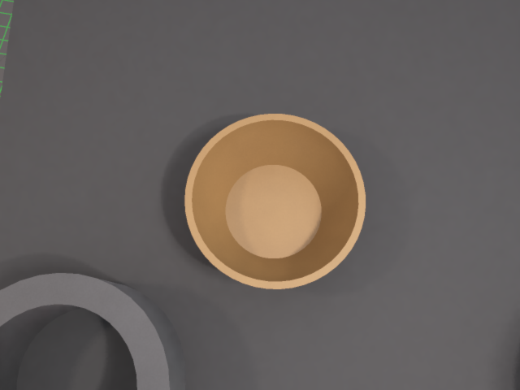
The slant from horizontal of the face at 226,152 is 65°.
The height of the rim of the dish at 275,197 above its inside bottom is 31 mm.
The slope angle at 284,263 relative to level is 61°.
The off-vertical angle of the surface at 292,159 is 30°.
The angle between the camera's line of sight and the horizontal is 75°.
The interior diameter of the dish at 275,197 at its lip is 85 mm.
